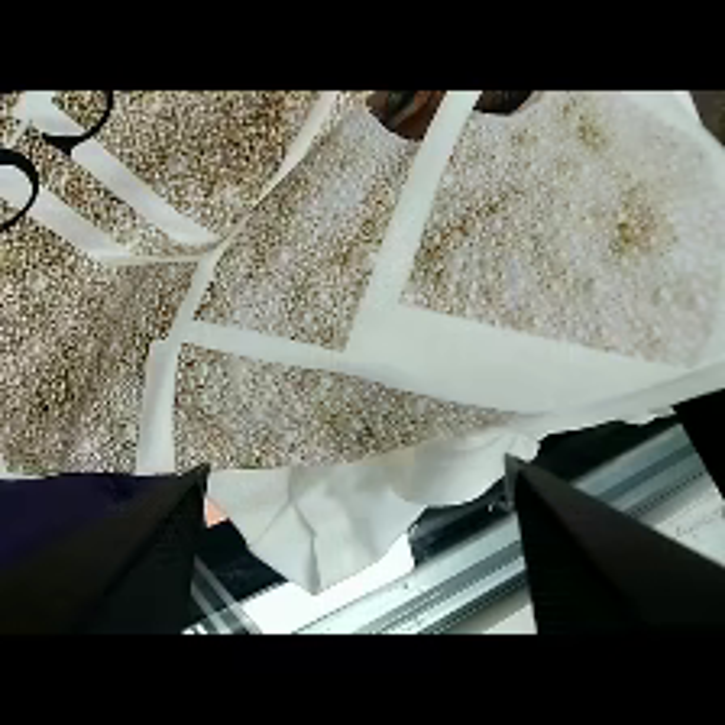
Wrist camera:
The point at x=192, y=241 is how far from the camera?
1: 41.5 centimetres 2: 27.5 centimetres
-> 2
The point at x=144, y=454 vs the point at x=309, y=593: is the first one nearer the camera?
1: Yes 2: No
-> 1
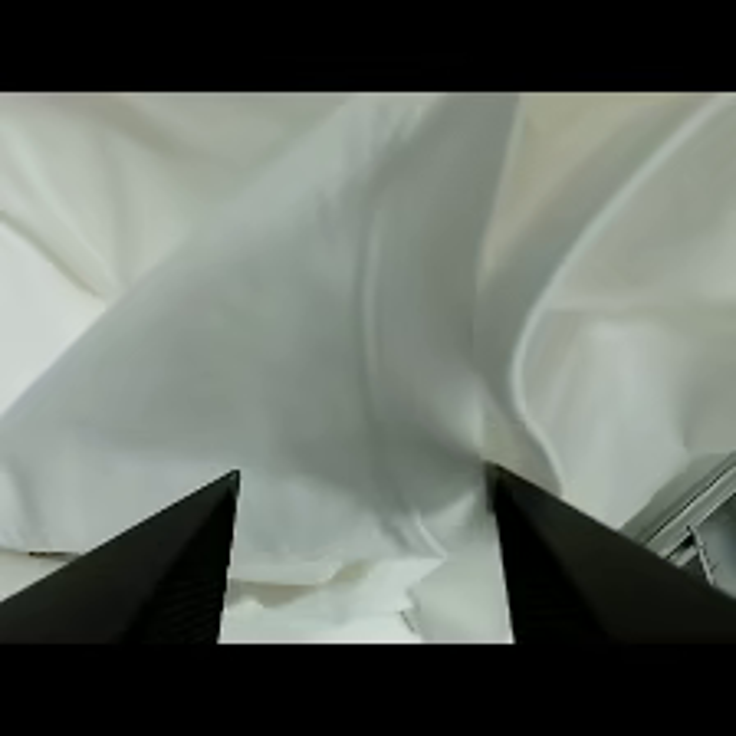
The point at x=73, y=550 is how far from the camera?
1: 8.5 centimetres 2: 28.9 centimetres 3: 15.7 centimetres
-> 2
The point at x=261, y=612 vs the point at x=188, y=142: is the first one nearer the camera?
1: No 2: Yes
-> 1
